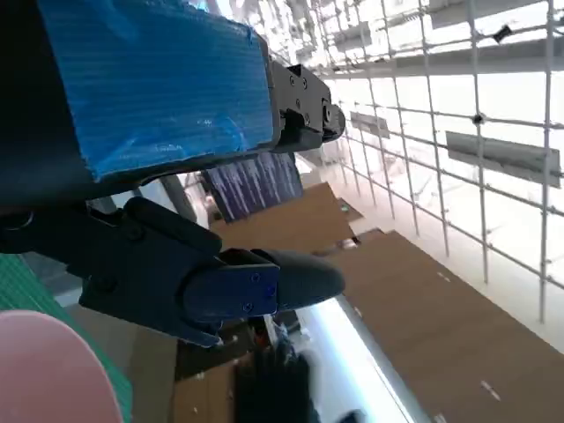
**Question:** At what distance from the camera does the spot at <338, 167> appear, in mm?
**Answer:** about 5715 millimetres

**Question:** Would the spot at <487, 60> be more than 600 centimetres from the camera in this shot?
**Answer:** no

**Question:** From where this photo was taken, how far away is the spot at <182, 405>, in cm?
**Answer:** about 218.6 centimetres

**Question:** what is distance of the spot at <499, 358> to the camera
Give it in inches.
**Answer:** about 82.4 inches

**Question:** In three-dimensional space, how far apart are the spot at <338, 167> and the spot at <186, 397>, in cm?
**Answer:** about 428.8 centimetres

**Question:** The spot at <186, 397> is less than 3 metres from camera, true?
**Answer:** yes

